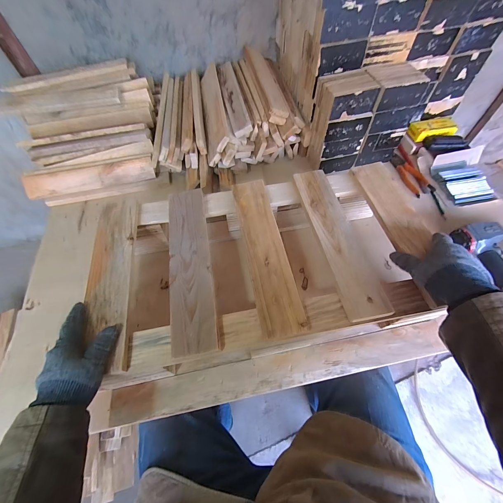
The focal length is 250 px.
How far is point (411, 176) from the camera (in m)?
0.73
